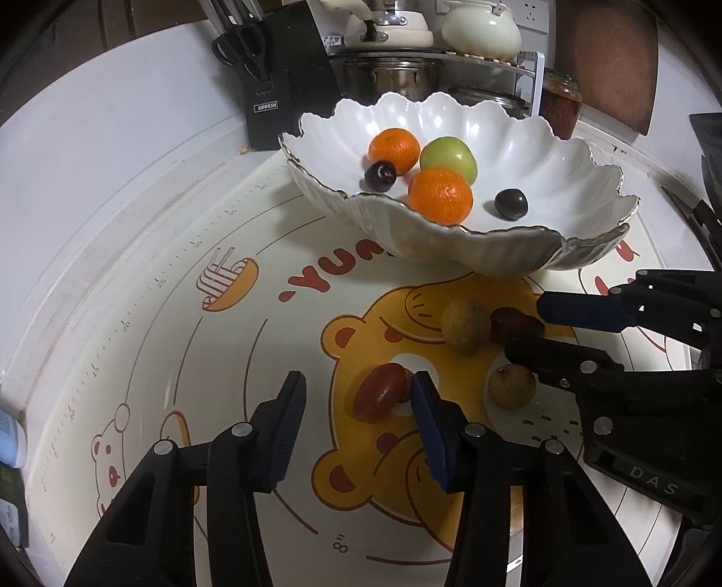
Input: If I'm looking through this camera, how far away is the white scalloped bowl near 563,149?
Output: Estimated at 193 millimetres.
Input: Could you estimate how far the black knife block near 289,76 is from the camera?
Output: 255 millimetres from the camera.
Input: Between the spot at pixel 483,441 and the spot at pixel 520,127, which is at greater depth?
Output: The spot at pixel 520,127 is the more distant one.
